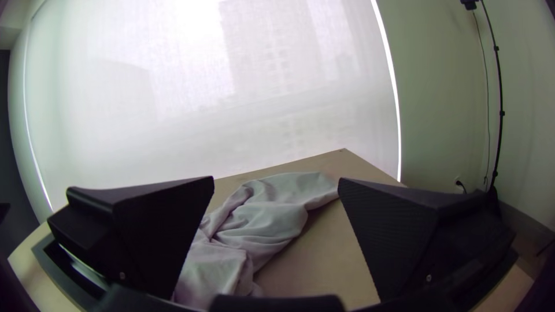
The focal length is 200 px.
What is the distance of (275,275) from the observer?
0.20m

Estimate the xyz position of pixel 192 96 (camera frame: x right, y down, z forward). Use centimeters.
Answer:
(-24.9, -10.6, 54.8)

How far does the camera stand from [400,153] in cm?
68.7

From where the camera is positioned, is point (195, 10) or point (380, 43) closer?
point (195, 10)

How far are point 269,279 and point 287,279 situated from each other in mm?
21

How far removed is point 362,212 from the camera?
77 millimetres

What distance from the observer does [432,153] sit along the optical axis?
57.0 cm

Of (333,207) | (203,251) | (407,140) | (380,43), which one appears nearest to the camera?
(203,251)

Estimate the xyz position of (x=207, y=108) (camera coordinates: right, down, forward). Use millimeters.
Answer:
(-204, -68, 559)

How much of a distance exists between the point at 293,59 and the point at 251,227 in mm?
479

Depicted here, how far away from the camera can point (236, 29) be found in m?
0.53

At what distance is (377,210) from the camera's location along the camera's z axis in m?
0.07

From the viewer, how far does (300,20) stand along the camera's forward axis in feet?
1.81

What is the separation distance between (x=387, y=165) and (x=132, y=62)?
99.1cm

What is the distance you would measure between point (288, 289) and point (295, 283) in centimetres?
1.2

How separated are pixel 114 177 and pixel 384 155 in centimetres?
102.4

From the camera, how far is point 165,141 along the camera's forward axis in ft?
1.82

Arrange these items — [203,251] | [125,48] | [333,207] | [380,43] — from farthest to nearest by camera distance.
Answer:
1. [380,43]
2. [125,48]
3. [333,207]
4. [203,251]

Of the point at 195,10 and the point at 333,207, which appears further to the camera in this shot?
the point at 195,10

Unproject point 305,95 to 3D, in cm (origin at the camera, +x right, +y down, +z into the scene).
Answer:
(8.8, -11.0, 59.1)

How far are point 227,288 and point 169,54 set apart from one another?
61.4 centimetres

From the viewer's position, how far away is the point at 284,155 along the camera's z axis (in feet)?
2.00
